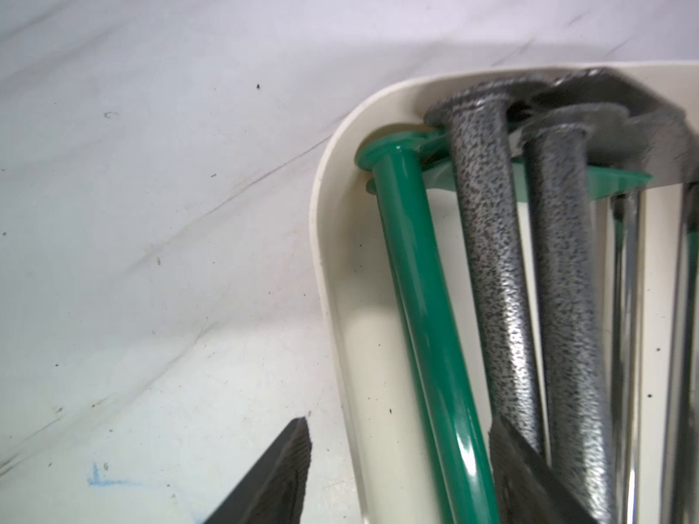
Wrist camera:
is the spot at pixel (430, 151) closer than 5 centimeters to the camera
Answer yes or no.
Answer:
No
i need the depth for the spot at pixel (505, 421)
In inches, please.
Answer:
3.3 inches
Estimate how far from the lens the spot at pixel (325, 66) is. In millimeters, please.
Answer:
183 millimeters
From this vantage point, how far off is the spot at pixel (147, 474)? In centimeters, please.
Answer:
16.5 centimeters
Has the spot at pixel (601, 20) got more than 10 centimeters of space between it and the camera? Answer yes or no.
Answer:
Yes
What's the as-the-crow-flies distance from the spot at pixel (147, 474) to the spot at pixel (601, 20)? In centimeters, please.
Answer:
40.3 centimeters
